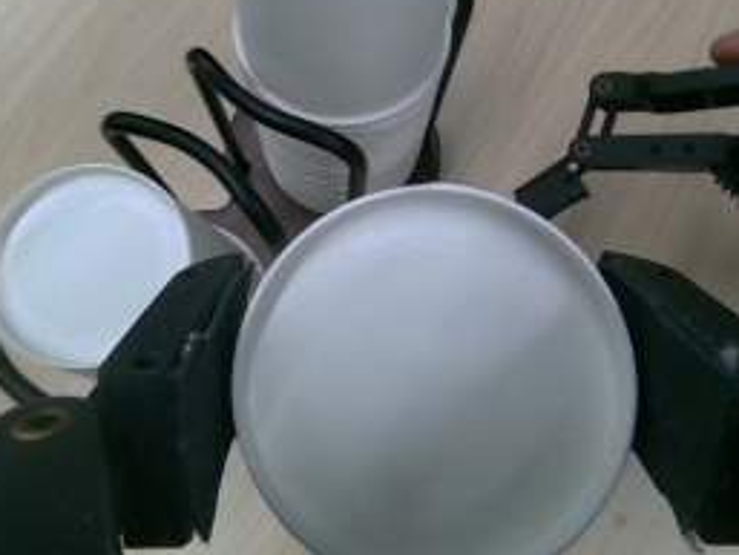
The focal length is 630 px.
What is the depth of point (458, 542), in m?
0.080
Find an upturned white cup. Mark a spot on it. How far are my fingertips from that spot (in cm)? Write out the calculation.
Where the fingertips would meet: pixel (416, 300), depth: about 11.4 cm
Upturned white cup: pixel (435, 381), depth: about 8.4 cm
Ahead = object depth - fingertip depth = 8.4 - 11.4 = -3.0 cm
Right of the fingertips: about 0.0 cm
Down from the fingertips: about 0.9 cm
Total distance = sqrt(ahead^2 + right^2 + down^2) = sqrt((-3.0)^2 + 0.0^2 + 0.9^2) = 3.1 cm
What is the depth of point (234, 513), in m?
0.281
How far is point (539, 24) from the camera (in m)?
0.344
